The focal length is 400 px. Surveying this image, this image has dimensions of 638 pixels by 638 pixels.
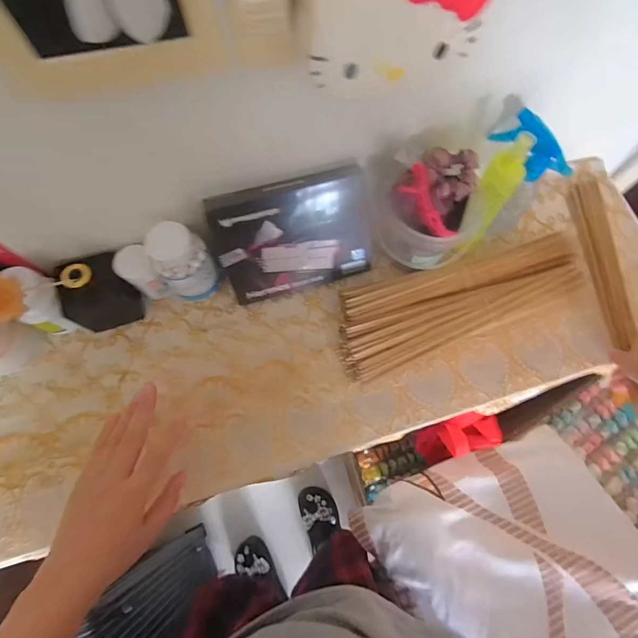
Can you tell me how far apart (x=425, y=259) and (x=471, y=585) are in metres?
0.498

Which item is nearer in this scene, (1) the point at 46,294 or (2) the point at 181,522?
(1) the point at 46,294

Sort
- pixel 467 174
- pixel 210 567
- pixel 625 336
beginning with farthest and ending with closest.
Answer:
pixel 210 567
pixel 625 336
pixel 467 174

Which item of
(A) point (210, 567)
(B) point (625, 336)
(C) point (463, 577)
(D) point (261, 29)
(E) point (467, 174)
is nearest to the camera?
(D) point (261, 29)

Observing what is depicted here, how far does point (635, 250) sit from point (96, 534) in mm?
760

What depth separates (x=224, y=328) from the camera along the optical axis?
0.562 m

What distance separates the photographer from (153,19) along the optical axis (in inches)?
9.09

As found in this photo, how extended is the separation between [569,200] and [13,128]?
30.49 inches

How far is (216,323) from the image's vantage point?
0.565m

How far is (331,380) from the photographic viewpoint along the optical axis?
1.757 ft

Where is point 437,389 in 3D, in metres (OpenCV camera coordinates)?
(0.160, 0.094, 0.528)

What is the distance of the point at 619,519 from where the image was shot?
0.662 meters

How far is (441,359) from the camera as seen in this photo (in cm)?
53.5

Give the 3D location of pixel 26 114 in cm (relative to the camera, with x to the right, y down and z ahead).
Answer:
(-35.8, -25.1, 49.5)

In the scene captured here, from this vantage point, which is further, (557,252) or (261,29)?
(557,252)

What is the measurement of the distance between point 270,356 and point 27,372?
335 millimetres

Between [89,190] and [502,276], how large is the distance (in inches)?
23.79

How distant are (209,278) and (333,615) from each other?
42.7cm

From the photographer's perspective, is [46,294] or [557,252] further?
[557,252]

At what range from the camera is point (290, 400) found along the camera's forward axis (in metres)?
0.525

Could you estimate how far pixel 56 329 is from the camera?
21.76 inches

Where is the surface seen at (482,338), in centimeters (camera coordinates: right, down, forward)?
(22.4, 2.7, 53.3)

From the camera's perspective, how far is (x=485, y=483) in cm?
66.0
